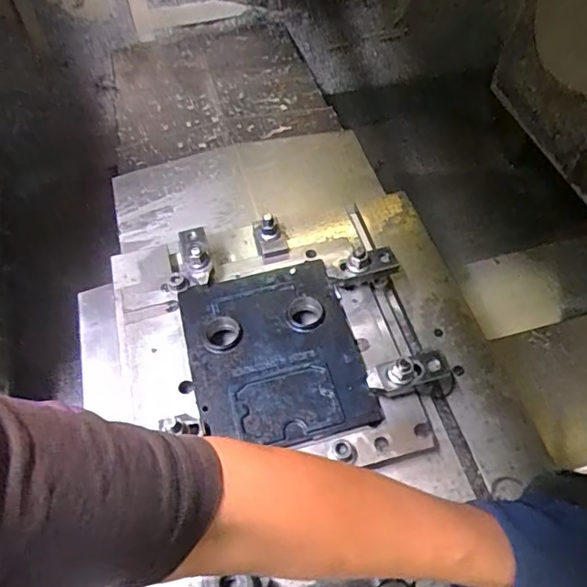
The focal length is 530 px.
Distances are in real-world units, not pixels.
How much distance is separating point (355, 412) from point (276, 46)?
1.017m

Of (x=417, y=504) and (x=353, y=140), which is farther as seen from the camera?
(x=353, y=140)

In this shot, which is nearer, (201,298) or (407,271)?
(201,298)

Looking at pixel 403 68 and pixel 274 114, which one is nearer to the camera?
pixel 274 114

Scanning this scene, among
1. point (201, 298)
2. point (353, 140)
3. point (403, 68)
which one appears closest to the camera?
point (201, 298)

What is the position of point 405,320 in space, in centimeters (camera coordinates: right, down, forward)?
(16.6, 3.9, 78.6)

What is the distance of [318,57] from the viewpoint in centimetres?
145.3

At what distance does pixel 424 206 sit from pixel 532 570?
130.0 centimetres

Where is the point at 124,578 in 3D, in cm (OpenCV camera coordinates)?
(-8.0, 13.5, 25.1)

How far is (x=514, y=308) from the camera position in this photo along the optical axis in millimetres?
1212

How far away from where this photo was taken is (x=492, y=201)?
1476mm

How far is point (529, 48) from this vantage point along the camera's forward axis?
132.9cm

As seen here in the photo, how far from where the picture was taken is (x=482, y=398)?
68.3 cm

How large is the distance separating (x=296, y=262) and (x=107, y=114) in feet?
2.864

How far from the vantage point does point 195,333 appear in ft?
2.263

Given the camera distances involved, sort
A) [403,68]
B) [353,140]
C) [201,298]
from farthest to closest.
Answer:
[403,68]
[353,140]
[201,298]

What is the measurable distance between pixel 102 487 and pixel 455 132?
60.51 inches

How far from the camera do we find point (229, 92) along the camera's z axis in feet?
3.862

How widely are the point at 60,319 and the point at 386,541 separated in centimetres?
120.9

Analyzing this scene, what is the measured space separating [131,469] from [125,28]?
1.356 m

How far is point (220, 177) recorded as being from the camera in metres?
1.010

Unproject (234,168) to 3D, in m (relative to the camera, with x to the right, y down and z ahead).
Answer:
(-0.113, -0.242, 1.024)

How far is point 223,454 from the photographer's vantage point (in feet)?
0.927
